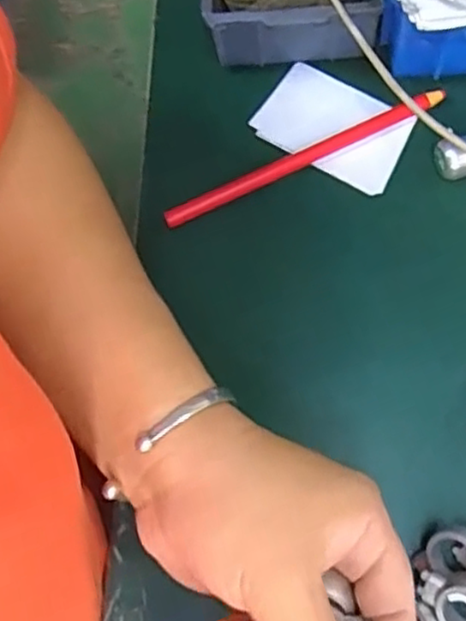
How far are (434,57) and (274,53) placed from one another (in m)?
0.091

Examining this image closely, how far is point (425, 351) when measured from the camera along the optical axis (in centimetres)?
32.5

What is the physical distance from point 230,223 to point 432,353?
0.412 ft

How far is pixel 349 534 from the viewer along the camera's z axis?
0.242 m

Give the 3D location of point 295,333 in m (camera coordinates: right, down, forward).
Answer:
(0.033, 0.010, 0.341)

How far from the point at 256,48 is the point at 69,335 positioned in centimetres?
19.1

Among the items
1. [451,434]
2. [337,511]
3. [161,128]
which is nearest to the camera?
[337,511]

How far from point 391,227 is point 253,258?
0.075m

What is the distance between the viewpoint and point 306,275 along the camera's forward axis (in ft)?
1.137

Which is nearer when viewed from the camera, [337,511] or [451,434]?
[337,511]

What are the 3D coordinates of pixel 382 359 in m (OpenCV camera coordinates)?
(0.075, 0.023, 0.330)

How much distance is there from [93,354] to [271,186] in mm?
144

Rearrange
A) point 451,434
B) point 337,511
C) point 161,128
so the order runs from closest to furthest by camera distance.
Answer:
point 337,511 < point 451,434 < point 161,128

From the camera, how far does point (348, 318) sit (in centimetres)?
33.7

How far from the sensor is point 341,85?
36.7 centimetres

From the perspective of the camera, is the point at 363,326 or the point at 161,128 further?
the point at 161,128

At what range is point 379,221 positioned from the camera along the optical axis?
1.138ft

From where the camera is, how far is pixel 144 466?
0.833 feet

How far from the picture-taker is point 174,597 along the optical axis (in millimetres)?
325

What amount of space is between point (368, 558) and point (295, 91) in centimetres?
24.7

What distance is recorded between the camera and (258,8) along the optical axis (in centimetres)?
32.4

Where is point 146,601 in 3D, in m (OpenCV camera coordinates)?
(-0.035, 0.126, 0.325)
